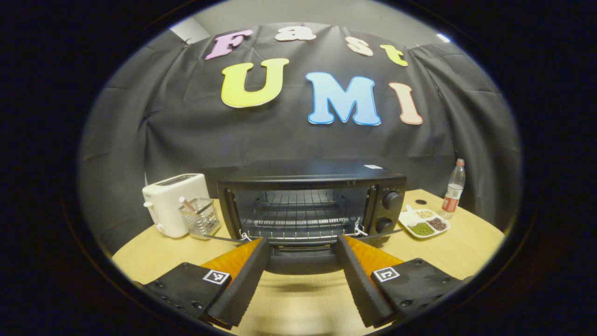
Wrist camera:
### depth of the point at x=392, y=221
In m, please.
about 0.254 meters

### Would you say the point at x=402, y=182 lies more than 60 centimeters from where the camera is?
no

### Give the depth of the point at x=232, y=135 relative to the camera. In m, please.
about 0.602 meters

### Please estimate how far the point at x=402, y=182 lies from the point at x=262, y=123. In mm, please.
about 576 millimeters

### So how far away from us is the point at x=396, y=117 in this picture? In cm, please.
about 62.5 centimeters

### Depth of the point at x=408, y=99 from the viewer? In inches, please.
about 24.2 inches

